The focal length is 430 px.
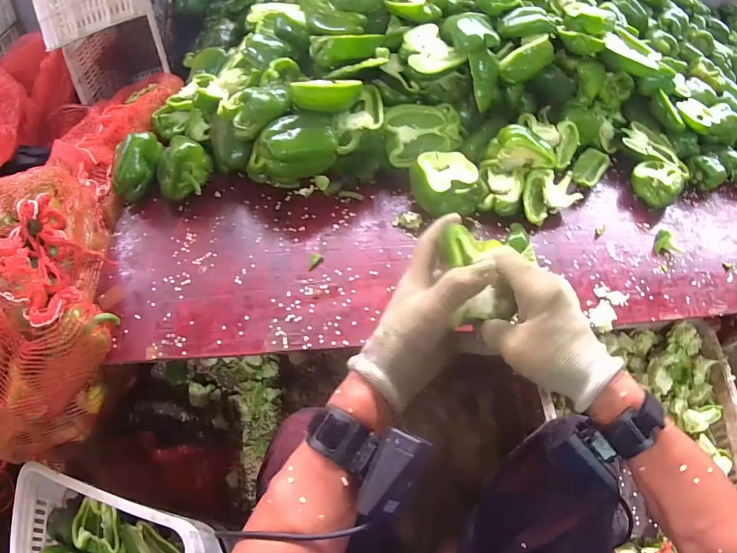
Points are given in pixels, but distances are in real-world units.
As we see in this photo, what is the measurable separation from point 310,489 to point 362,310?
0.797 feet

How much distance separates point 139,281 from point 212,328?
152 millimetres

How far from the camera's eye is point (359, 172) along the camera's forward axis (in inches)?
23.91

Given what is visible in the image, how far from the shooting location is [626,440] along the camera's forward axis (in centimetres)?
26.1

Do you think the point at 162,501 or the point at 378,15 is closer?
the point at 378,15

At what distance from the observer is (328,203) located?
590 mm

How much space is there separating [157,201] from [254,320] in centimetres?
28.7

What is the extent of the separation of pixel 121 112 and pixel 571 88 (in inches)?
30.93

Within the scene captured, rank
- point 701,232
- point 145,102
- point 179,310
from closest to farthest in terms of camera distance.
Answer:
point 179,310, point 701,232, point 145,102

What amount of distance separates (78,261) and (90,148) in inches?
9.85

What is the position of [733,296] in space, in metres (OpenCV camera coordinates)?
(0.554, 0.017, 0.489)

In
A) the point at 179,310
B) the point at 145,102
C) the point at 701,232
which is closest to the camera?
the point at 179,310

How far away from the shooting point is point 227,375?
0.85 metres

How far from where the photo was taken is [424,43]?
21.88 inches

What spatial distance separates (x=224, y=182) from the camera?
0.62 m

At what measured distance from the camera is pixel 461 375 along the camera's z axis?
82.8 centimetres

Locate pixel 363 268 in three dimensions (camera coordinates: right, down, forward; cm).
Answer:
(-0.7, -1.0, 53.4)

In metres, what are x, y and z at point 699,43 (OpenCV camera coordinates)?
(0.726, -0.588, 0.680)

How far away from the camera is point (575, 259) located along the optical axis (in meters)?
0.53

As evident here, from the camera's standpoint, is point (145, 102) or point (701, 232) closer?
point (701, 232)

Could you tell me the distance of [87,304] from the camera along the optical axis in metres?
0.48

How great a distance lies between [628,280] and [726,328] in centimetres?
53.3

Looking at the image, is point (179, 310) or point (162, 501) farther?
point (162, 501)
